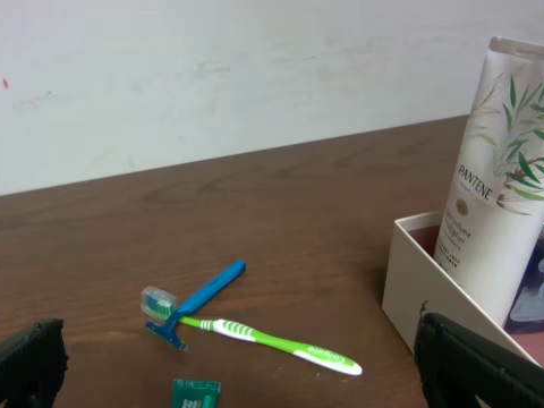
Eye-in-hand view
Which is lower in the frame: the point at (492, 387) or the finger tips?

the point at (492, 387)

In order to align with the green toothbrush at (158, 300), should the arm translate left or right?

left

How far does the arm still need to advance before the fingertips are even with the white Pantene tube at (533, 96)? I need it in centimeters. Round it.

about 11 centimeters

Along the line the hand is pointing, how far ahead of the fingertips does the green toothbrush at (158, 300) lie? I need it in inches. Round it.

about 7 inches

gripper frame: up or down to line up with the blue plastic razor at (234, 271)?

down

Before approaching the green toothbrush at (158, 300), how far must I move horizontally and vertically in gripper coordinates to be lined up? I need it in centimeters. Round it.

left: 7 centimeters / down: 14 centimeters

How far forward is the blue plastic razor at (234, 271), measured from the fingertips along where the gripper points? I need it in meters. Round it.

about 0.23 meters

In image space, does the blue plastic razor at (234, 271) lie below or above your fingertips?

above

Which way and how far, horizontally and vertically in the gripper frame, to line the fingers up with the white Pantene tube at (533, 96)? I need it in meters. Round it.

right: 0.14 meters / up: 0.04 meters

